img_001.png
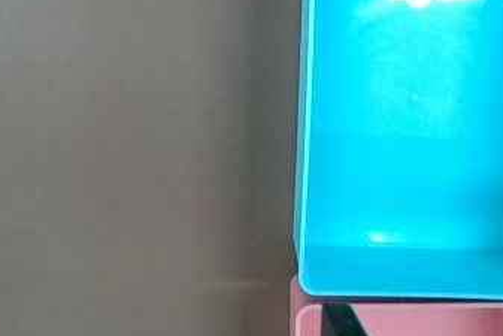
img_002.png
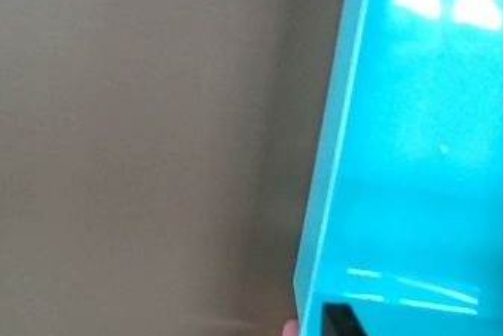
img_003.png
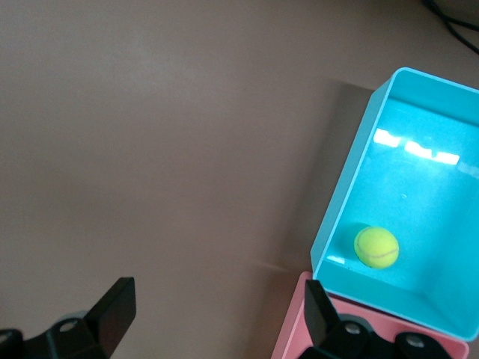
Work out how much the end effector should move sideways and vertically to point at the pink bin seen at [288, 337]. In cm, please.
8.3 cm right; 20.2 cm down

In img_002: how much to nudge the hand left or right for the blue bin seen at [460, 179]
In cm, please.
25.7 cm right

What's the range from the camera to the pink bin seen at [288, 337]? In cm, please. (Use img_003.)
42.6 cm

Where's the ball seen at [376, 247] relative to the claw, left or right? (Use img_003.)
right

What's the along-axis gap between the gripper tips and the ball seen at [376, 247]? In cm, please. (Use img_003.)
26.7 cm

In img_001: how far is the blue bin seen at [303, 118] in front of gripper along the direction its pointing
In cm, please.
34.7 cm

